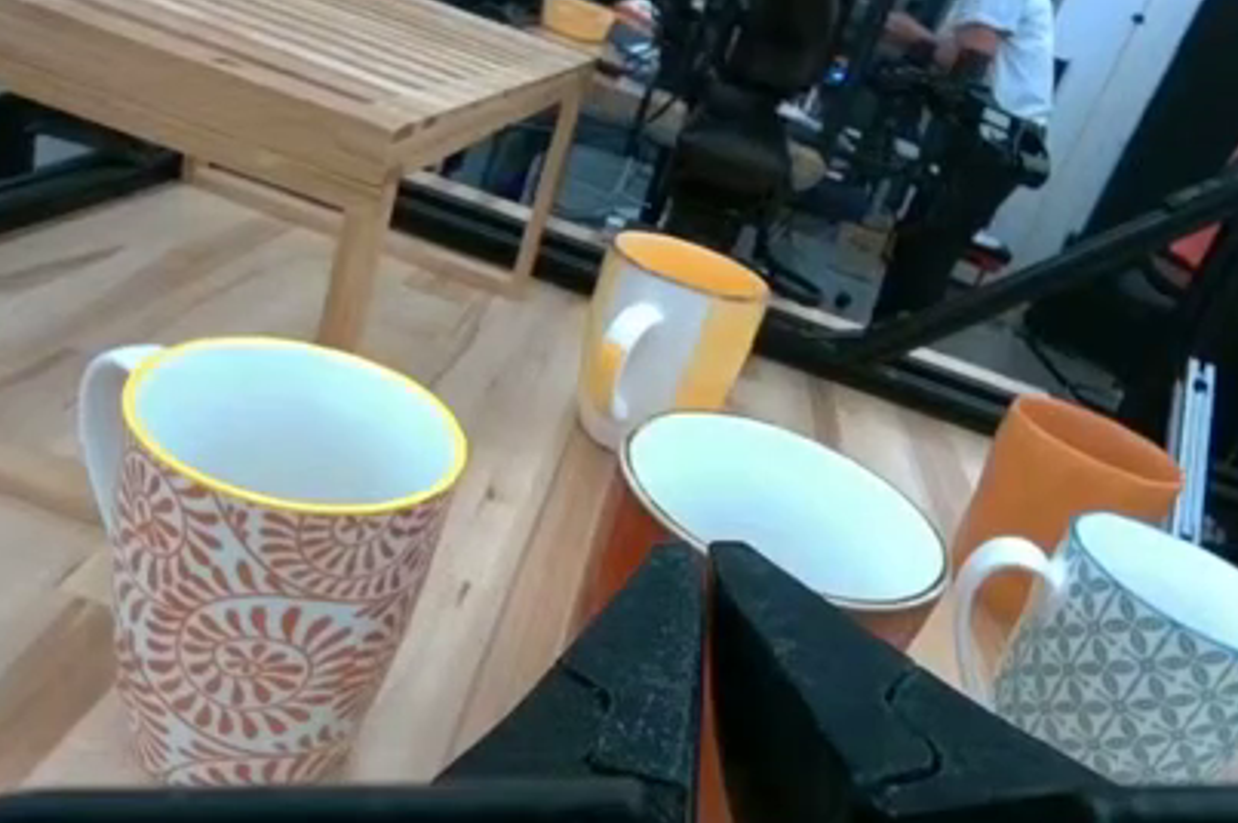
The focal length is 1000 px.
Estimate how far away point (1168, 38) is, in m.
5.280
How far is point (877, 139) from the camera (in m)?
2.672
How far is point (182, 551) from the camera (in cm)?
22.9
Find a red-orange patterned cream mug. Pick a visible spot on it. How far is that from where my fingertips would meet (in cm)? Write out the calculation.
Where the fingertips would meet: at (703, 590), depth: about 11.0 cm
Red-orange patterned cream mug: at (278, 594), depth: about 23.3 cm
Forward = object depth - fingertip depth = 23.3 - 11.0 = 12.3 cm
Right of the fingertips: about -8.8 cm
Down from the fingertips: about 2.3 cm
Distance = sqrt(forward^2 + right^2 + down^2) = sqrt(12.3^2 + (-8.8)^2 + 2.3^2) = 15.3 cm
